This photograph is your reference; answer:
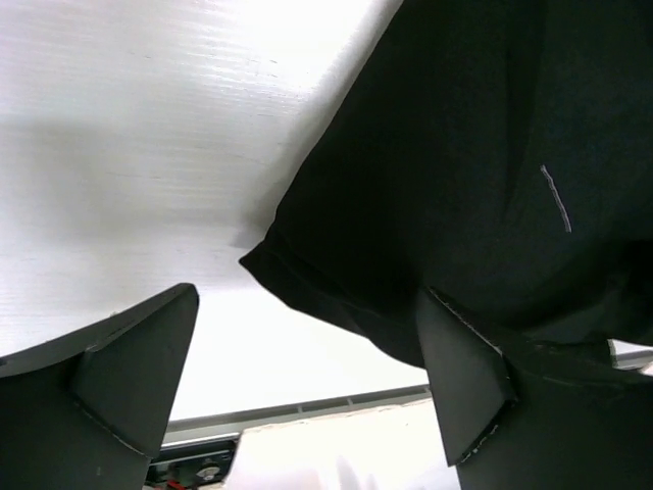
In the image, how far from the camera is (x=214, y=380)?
28.2cm

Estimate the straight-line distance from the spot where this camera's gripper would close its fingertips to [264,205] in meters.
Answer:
0.056

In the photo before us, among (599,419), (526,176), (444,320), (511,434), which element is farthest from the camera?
(526,176)

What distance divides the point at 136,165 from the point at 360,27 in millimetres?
99

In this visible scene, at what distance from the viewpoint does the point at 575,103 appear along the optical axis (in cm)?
16.4

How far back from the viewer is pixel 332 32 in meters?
0.142

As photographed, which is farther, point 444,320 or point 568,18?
point 568,18

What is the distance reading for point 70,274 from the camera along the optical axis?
0.599 feet

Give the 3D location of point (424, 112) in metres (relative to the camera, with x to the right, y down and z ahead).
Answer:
(0.040, -0.051, 0.150)

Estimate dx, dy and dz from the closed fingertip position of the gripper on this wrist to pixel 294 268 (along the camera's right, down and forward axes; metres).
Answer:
(-0.005, -0.008, 0.026)

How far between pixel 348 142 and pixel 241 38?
0.053 metres

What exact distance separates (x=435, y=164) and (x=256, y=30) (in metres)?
0.084

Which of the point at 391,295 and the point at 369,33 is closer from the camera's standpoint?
the point at 369,33

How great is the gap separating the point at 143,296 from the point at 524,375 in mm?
185

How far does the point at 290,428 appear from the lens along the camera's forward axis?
369 millimetres

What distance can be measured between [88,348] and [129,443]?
0.031 metres

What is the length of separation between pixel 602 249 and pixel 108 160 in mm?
255

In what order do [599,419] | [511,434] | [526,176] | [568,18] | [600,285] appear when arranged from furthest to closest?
1. [600,285]
2. [526,176]
3. [568,18]
4. [511,434]
5. [599,419]

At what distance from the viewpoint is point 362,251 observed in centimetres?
17.5

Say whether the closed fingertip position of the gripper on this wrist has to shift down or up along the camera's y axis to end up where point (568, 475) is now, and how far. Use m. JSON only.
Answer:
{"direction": "down", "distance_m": 0.019}

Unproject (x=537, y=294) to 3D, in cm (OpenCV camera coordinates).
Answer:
(12.7, 2.7, 23.1)

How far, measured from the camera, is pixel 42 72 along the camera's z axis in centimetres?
12.5

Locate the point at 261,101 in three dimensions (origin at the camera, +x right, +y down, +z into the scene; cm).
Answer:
(-2.2, -5.6, 15.2)

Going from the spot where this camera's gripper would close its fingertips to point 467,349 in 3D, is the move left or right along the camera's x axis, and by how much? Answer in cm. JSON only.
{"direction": "right", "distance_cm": 4.2}

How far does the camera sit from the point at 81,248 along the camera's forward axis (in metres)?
0.174

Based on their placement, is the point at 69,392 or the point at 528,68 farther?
the point at 528,68

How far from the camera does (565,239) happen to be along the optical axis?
211 mm
